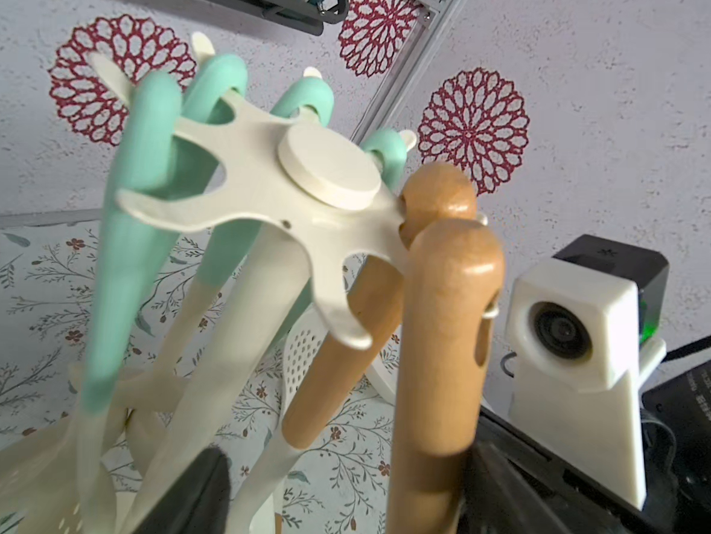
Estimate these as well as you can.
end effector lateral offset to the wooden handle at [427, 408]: right: 1.4 cm
